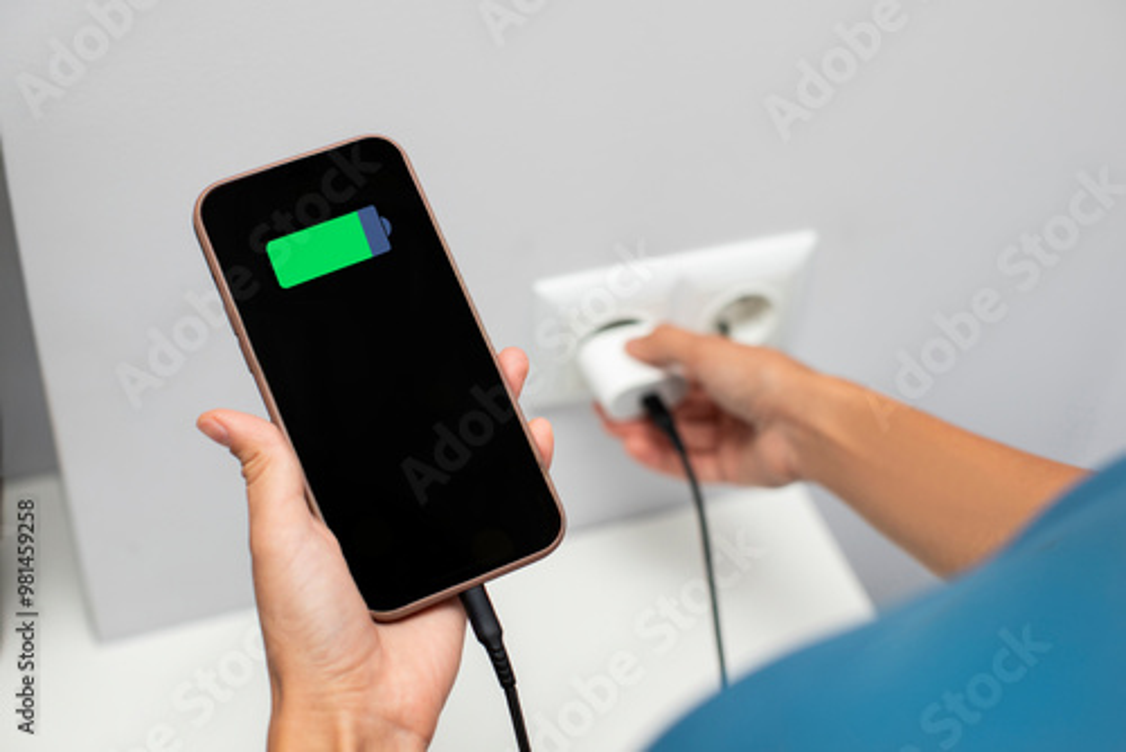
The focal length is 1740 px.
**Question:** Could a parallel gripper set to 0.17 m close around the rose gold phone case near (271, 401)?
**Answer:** Yes.

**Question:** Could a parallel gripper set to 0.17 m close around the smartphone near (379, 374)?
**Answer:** Yes.

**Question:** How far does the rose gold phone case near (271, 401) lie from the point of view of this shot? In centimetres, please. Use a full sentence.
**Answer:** The distance from the camera to the rose gold phone case near (271, 401) is 60.5 cm.

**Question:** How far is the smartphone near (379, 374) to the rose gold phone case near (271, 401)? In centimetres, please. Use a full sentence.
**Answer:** Between the smartphone near (379, 374) and the rose gold phone case near (271, 401), the distance is 4.2 cm.

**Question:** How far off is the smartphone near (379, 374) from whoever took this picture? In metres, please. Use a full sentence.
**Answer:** The distance from the camera to the smartphone near (379, 374) is 0.625 m.

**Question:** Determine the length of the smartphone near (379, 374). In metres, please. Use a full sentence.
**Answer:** The longest measurement of the smartphone near (379, 374) is around 0.165 m.

